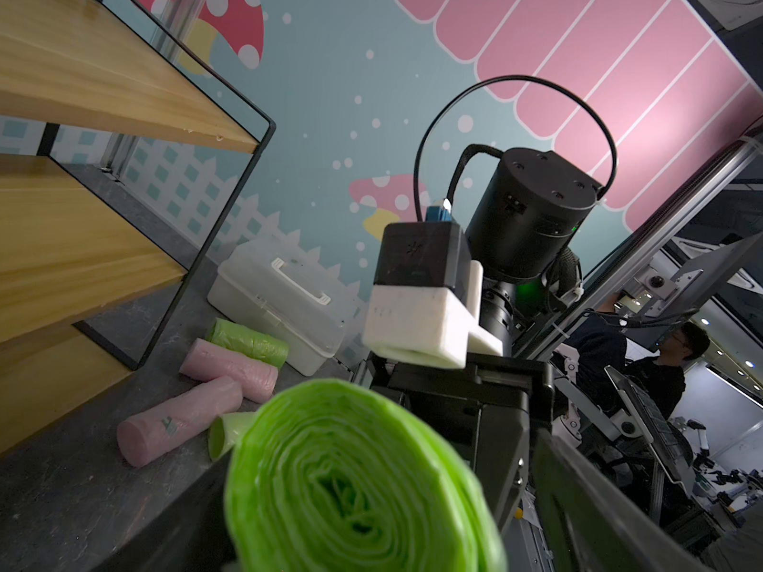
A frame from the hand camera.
> Tell me the sideways distance I'd have to cover to line up with the pink roll at pixel (157, 430). Report lengths in mm. Reply in plain English.
The lateral offset of the pink roll at pixel (157, 430) from the gripper fingertips is 267 mm to the left.
> Determine if the end effector, advanced 460 mm along its pointing direction, would still be short of the pink roll at pixel (157, 430).
no
> How far into the scene is the green roll at pixel (350, 491), counting from the camera? Report lengths in mm. Reply in plain English.
Seen from the camera, the green roll at pixel (350, 491) lies at a depth of 68 mm.
